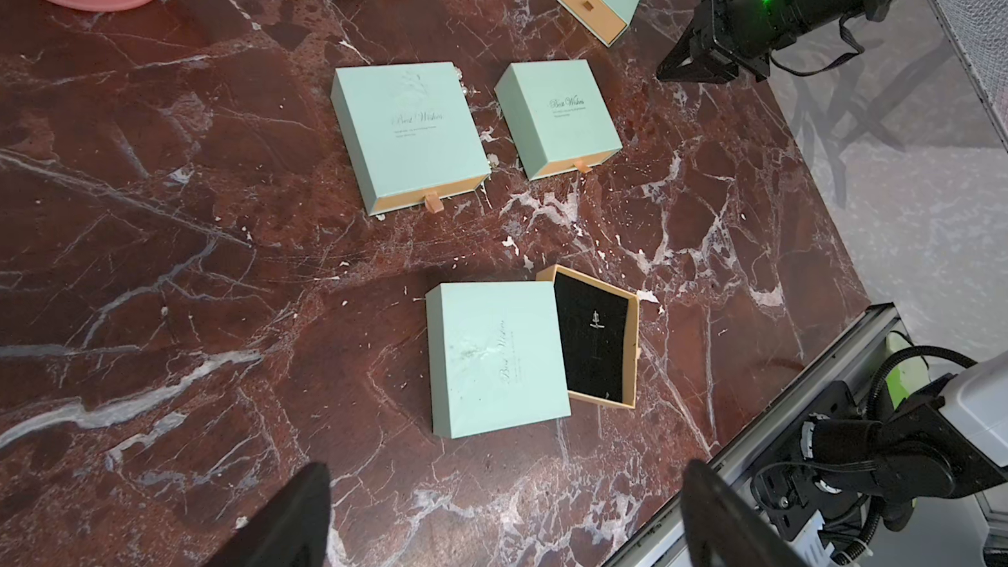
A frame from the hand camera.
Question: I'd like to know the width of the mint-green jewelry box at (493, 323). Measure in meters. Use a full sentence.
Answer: Measured across, the mint-green jewelry box at (493, 323) comes to 0.096 m.

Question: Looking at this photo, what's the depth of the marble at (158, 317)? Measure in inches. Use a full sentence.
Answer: Relative to the camera, the marble at (158, 317) sits at a depth of 9.7 in.

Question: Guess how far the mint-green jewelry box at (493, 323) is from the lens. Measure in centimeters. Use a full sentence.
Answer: The estimated depth of the mint-green jewelry box at (493, 323) from the camera is 30.2 cm.

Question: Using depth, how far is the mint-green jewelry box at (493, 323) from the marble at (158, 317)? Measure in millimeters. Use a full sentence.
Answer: The Euclidean distance from the mint-green jewelry box at (493, 323) to the marble at (158, 317) measures 198 mm.

